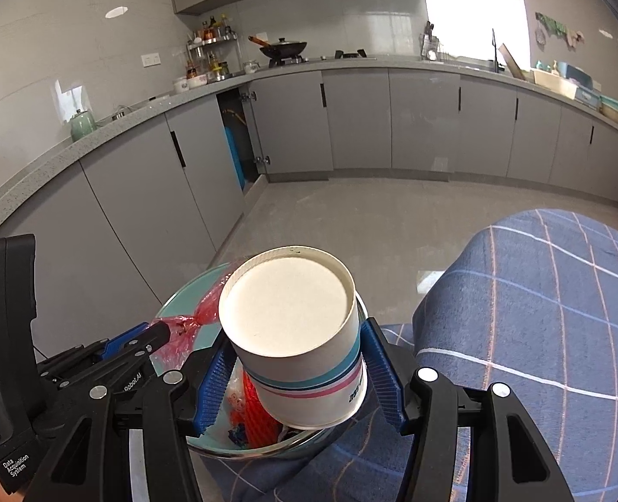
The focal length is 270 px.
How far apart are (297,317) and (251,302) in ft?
0.064

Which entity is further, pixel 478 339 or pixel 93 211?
pixel 93 211

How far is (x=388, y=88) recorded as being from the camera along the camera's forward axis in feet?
4.186

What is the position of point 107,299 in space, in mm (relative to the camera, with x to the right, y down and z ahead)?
(-550, 130, 571)

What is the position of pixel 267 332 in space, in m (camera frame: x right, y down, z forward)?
(-0.014, 0.028, 0.089)

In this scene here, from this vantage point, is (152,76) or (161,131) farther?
(152,76)

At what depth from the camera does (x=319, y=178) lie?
5.736ft

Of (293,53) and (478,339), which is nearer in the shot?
(478,339)

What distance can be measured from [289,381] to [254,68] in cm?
184.9

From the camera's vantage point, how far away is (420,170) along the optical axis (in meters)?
1.582

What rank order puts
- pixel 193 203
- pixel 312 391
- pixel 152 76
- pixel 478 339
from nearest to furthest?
pixel 312 391
pixel 478 339
pixel 193 203
pixel 152 76

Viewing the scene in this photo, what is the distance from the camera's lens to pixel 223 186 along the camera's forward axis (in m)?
1.201

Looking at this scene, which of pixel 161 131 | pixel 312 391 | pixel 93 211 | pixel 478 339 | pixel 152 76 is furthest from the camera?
pixel 152 76

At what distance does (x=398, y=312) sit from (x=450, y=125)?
1191 mm

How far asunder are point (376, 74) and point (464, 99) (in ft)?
1.793

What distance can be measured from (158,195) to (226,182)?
1.621 ft

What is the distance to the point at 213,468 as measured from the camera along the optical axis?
297mm

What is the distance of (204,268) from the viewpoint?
3.561 ft

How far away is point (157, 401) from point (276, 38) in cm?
224.3

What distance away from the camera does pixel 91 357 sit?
13.8 centimetres

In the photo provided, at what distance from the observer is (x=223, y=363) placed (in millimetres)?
91

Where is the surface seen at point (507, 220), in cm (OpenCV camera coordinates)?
(25.8, -4.1, 27.5)

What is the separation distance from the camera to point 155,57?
45.72 inches
